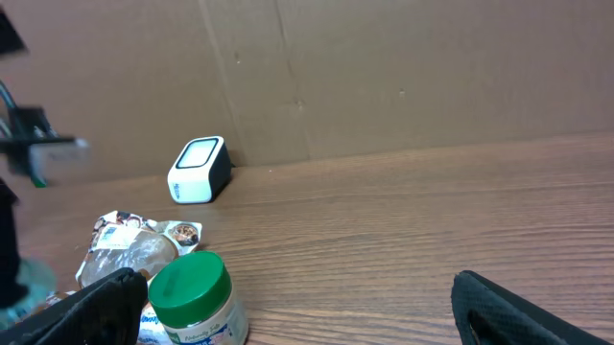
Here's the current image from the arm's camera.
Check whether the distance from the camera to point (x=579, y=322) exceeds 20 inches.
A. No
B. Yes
A.
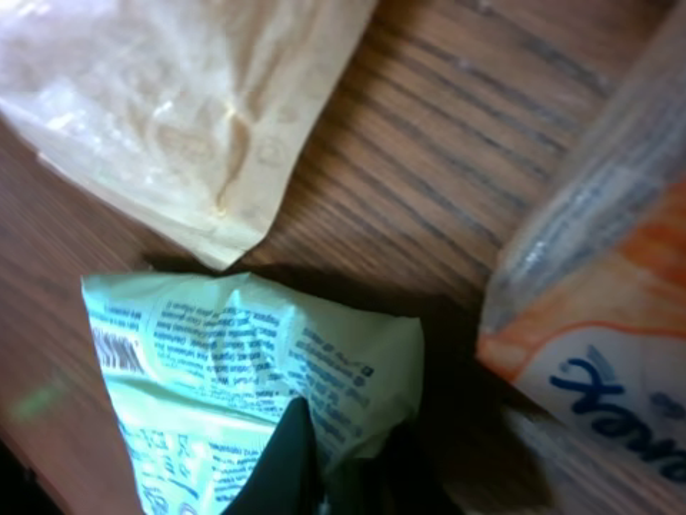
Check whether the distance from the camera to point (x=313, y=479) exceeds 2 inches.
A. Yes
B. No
A.
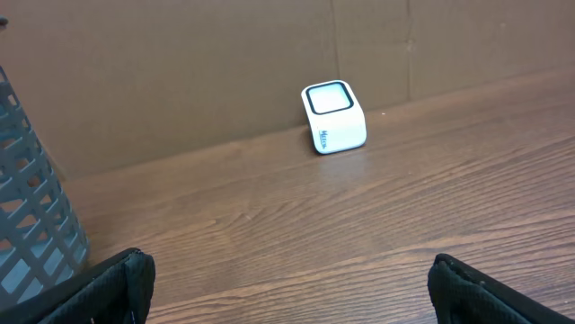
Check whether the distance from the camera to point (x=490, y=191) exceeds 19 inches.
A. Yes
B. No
B.
